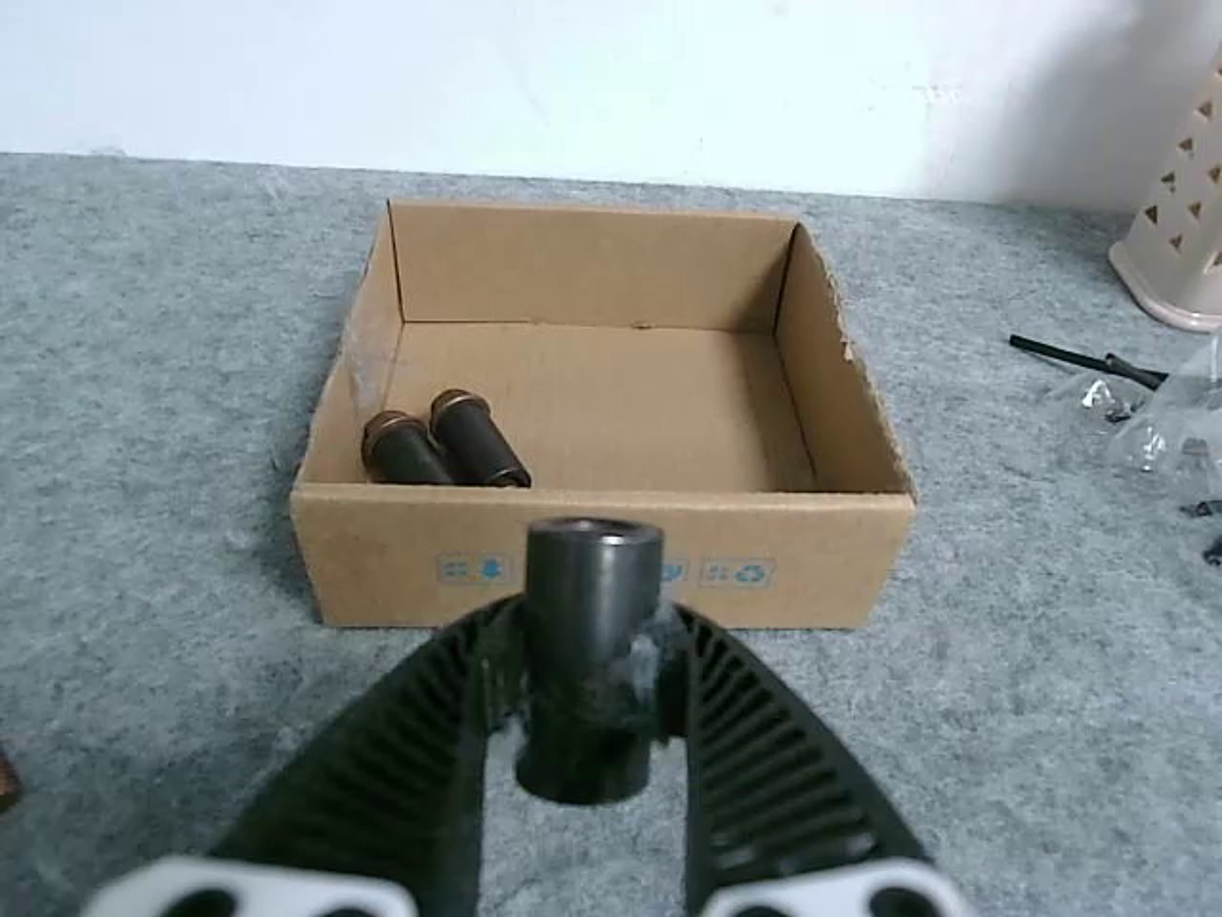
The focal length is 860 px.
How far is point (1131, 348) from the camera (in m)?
0.36
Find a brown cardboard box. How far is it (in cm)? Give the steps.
Location: (802, 566)
Edge pixels: (316, 413), (886, 413)
Apparent size = 886 - 316 = 570 px
True size ~ 15.3 cm
Depth = focal length * true size / apparent size = 860 * 15.3 / 570 = 23.1 cm
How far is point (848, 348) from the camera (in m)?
0.27
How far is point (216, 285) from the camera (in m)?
0.34
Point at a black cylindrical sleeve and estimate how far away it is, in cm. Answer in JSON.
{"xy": [594, 554], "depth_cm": 11.7}
